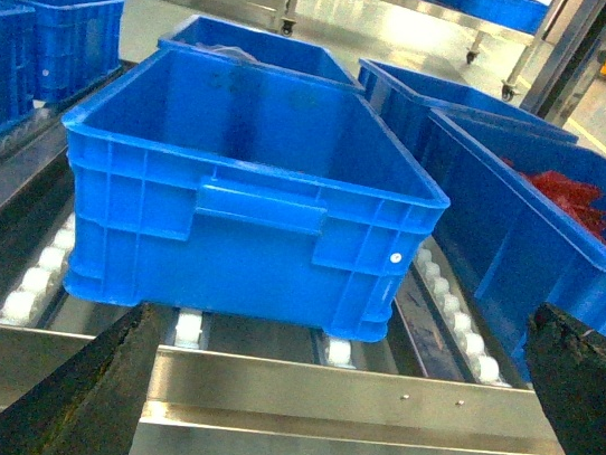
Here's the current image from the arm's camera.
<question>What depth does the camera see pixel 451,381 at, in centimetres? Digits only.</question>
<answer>41.0</answer>
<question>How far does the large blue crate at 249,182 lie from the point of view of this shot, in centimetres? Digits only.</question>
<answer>34.7</answer>
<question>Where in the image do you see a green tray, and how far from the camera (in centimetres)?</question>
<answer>can't see any green tray</answer>
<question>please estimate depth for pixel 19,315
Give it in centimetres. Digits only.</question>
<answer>37.3</answer>
